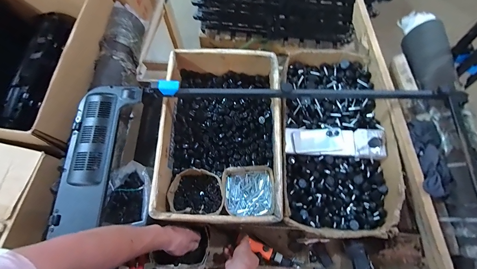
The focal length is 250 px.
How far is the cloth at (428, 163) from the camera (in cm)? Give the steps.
Opposite edges: (422, 120), (441, 198)
Actual size ≈ 22.3 cm
Size in the image = √((441 - 422)² + (198 - 120)²) = 80 px
Depth = focal length · actual size / size in the image = 250 · 22.3 / 80 = 69.7 cm
